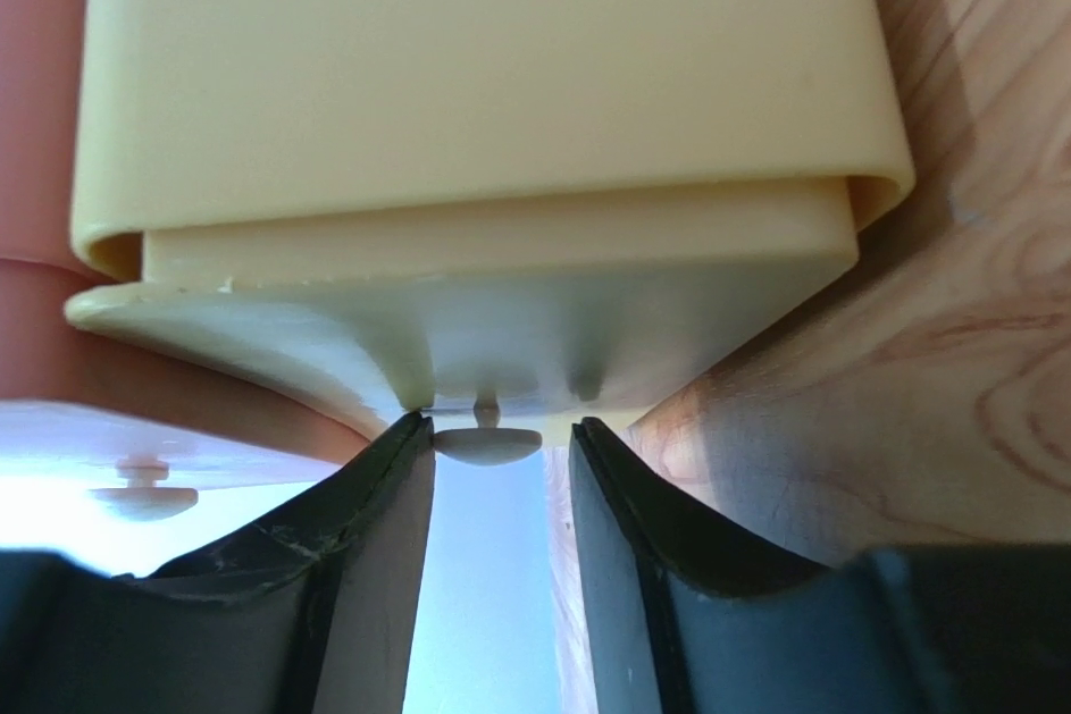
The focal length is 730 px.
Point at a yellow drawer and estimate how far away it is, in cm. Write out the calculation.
Position in the image: (467, 80)
Edges: (73, 189), (912, 189)
Span in pixels = 912 - 73 = 839 px
Actual span ≈ 6.9 cm
Depth = focal length · actual span / span in pixels = 730 · 6.9 / 839 = 6.0 cm
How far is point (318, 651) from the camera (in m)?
0.068
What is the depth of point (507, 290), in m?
0.067
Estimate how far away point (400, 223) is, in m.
0.061
